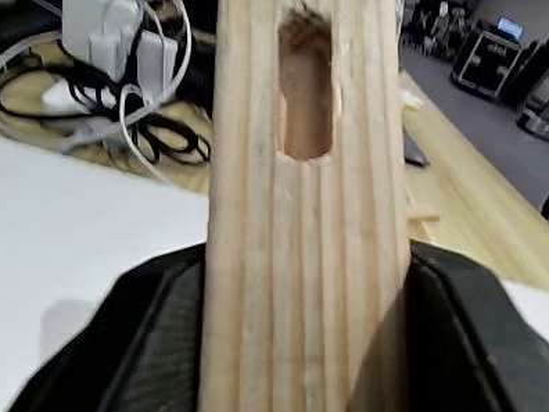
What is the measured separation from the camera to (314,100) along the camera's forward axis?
0.10 m

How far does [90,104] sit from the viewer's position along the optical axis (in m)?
0.43

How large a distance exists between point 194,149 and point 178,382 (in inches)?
16.29

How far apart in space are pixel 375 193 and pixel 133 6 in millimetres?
513

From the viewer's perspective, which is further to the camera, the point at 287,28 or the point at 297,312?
the point at 287,28

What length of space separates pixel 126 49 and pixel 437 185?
1.606 feet

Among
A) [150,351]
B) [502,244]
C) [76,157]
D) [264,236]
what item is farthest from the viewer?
[502,244]

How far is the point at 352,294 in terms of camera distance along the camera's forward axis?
7.8cm

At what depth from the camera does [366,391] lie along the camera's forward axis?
73 mm

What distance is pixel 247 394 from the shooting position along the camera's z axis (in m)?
0.07

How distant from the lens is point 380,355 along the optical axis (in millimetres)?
74

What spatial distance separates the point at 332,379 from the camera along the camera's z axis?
0.240ft

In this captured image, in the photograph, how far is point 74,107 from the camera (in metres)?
0.44

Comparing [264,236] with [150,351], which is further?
[264,236]

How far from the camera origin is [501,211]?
67.1 cm

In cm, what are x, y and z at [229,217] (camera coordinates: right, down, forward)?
(-0.9, 0.2, 8.3)

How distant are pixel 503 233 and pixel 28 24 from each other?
711 mm

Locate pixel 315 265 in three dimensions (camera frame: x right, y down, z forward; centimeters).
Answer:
(0.8, 1.1, 8.0)

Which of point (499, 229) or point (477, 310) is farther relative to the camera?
point (499, 229)

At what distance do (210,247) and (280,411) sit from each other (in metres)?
0.03

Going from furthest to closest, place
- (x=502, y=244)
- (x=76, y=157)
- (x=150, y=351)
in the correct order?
(x=502, y=244) → (x=76, y=157) → (x=150, y=351)

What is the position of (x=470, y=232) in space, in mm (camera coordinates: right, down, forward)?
(272, 37, 565)
